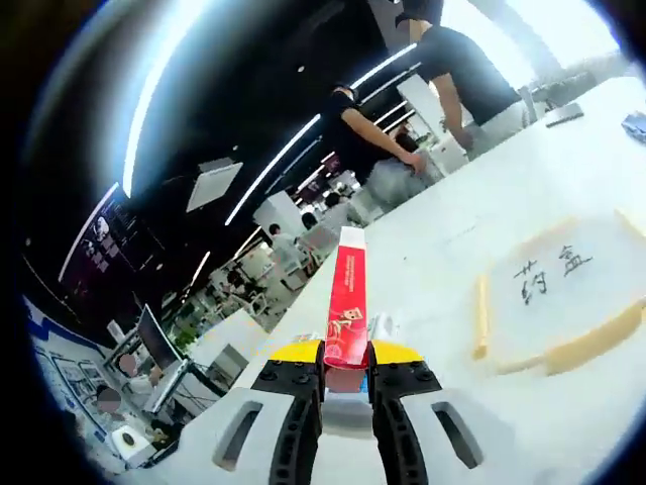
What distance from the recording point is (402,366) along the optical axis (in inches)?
3.16

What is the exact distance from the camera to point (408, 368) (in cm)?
7.8

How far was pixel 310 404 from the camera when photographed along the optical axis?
2.30 inches

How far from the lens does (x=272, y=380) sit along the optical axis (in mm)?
69

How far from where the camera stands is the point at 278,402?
0.056 metres

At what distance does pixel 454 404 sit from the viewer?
51mm

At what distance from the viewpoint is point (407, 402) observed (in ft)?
0.185

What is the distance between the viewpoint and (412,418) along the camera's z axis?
1.91 inches

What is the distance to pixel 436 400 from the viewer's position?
0.181 feet
